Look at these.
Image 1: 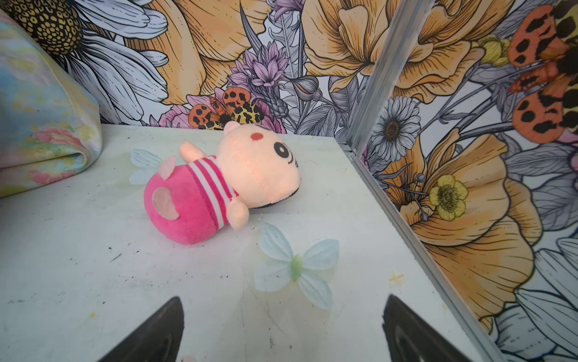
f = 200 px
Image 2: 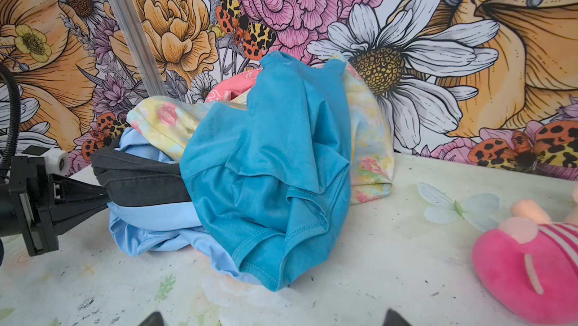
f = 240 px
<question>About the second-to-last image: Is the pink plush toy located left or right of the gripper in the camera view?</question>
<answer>Left</answer>
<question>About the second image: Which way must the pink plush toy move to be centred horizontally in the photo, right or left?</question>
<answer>Left</answer>
